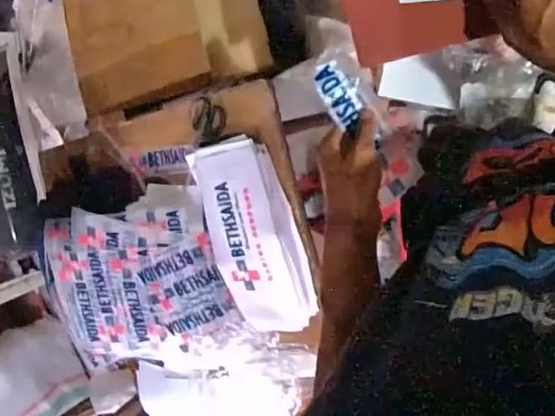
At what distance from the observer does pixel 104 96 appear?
107.0 cm

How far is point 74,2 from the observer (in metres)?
1.047

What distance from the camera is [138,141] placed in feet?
2.864

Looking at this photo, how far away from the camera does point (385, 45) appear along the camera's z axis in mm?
552

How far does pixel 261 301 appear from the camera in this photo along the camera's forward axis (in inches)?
30.67

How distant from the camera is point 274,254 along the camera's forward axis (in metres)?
0.737

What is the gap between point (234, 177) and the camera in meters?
0.744

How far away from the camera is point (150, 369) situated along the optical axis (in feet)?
3.319

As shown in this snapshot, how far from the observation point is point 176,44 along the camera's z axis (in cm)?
97.7
